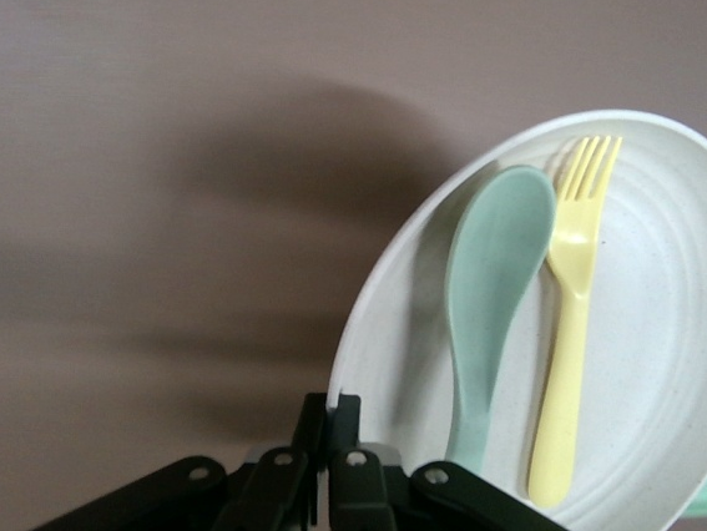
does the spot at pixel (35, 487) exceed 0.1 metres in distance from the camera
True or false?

true

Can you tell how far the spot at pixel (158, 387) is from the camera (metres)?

It's 0.248 metres away.

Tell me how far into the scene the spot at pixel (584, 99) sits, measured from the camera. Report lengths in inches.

About 10.9 inches from the camera.

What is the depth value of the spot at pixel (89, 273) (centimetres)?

It's 22.2 centimetres away.

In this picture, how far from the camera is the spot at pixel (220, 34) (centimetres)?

Looks like 21.0 centimetres.

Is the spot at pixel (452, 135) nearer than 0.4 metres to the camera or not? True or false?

true

